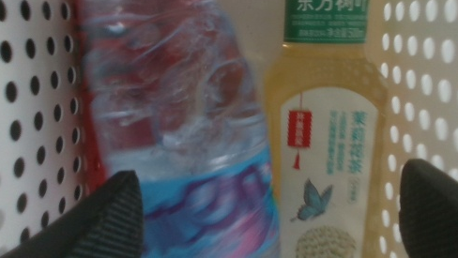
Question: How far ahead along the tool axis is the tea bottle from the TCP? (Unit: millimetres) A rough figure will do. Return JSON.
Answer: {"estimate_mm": 68}

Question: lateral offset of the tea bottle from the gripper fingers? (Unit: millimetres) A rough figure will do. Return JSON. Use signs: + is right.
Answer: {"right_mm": 24}

